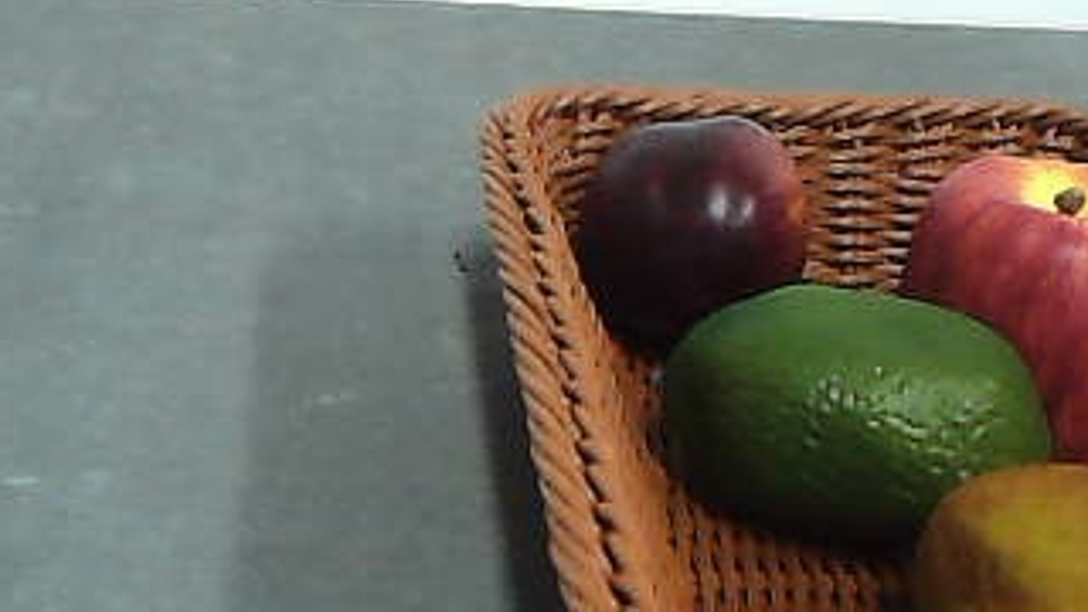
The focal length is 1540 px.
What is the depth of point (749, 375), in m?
0.336
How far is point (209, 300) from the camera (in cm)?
45.3
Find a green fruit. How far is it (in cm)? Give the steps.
Pixel: (824, 413)
Endpoints: (664, 411), (1042, 411)
Apparent span = 1042 - 664 = 378 px
Real span ~ 8.2 cm
Depth = focal length * real span / apparent span = 1540 * 8.2 / 378 = 33.4 cm
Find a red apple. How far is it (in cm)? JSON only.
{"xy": [1082, 260], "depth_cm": 34.8}
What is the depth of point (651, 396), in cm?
40.4
